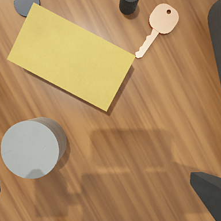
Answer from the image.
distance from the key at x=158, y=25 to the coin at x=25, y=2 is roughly 12.4 centimeters
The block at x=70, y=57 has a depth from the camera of 14.3 centimeters.
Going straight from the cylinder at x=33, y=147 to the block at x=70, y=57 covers 7.8 centimeters.
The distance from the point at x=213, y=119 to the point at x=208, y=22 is 8.9 centimeters.
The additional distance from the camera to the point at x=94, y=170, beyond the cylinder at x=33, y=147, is 3.5 centimeters.
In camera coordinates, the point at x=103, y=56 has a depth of 14.4 centimeters.
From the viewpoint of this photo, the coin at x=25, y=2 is 16.2 centimeters away.
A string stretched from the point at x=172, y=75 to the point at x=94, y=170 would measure 11.7 centimeters.
